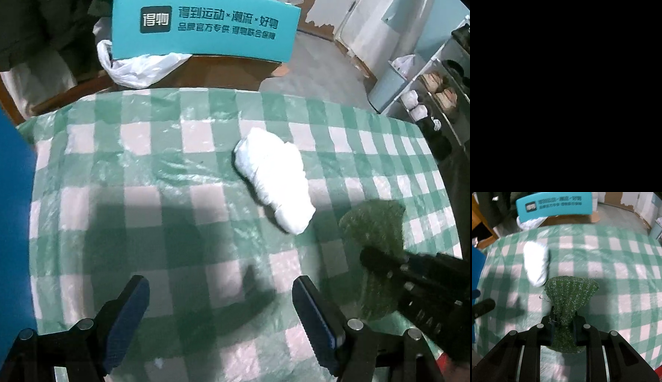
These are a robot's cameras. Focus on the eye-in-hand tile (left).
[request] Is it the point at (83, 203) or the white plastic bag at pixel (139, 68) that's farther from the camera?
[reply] white plastic bag at pixel (139, 68)
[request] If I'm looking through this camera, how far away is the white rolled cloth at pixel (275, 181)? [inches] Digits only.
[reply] 7.2
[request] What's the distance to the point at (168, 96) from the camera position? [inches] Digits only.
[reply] 8.3
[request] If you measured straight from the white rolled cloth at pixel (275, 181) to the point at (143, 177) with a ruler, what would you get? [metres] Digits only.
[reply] 0.109
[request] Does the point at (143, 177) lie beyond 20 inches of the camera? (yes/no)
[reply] No
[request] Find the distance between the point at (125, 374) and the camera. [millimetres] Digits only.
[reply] 107
